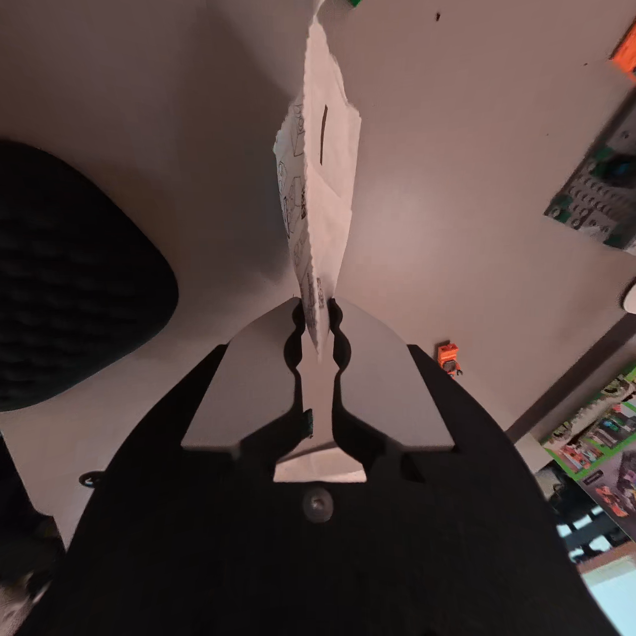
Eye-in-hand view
lens-to-paper bag at column 323, row 192 distance ... 8.7 centimetres
camera-to-point at column 455, row 134 distance ... 16.2 centimetres
the point at column 144, row 250 observed depth ... 15.8 centimetres
the point at column 31, row 34 distance from lens ... 11.2 centimetres
the point at column 6, row 555 vs the point at column 202, row 271 nearer ... The point at column 202, row 271
